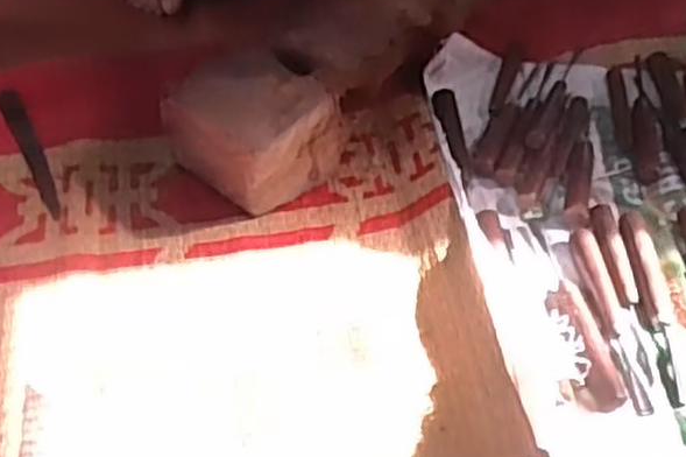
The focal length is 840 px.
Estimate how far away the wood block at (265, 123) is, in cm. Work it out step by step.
Edge pixels: (185, 77), (326, 180)
Real size ≈ 15.9 cm
Apparent size = sqrt((326 - 185)^2 + (180 - 77)^2) = 175 px
Depth = focal length * real size / apparent size = 840 * 15.9 / 175 = 76.3 cm
